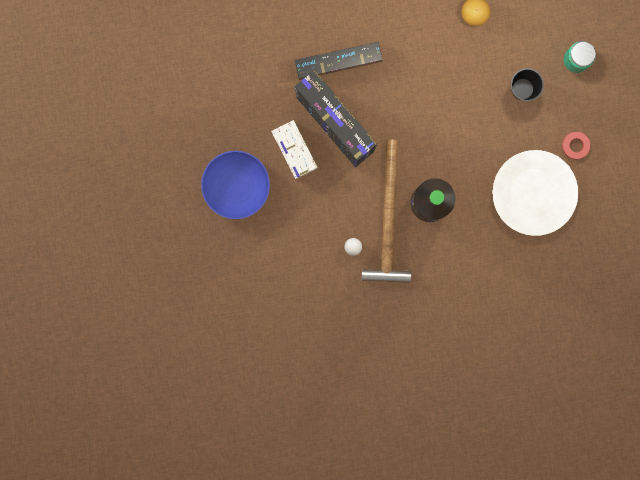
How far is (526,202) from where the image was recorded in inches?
194.66

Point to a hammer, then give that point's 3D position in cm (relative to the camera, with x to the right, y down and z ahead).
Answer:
(388,225), at (15.4, -3.2, 492.2)

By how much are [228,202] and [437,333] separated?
55.5 cm

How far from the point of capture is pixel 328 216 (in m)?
4.95

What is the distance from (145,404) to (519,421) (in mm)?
842

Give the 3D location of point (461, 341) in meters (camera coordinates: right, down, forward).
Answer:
(0.318, 0.228, 4.942)

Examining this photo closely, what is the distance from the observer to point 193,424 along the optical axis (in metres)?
4.94

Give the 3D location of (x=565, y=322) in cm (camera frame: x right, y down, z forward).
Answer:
(55.3, 18.6, 494.3)

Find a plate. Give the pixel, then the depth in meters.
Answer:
(535, 192), 4.945 meters

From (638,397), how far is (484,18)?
0.92m

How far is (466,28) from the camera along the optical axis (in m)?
4.96

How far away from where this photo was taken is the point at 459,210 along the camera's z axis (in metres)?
4.95

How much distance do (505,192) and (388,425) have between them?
0.59m

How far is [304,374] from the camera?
4941 mm

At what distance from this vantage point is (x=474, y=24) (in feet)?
16.13

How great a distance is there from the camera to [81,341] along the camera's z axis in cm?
494.3
